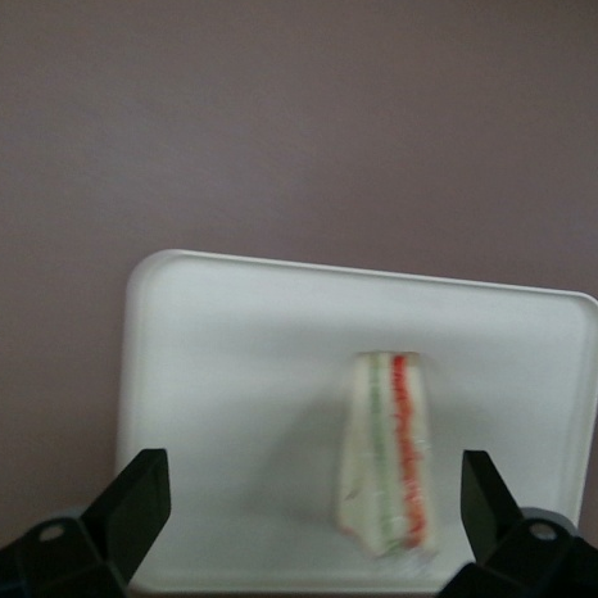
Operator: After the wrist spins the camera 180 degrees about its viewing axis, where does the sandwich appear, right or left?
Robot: Left
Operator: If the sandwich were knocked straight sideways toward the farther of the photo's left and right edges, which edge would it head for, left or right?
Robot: Left
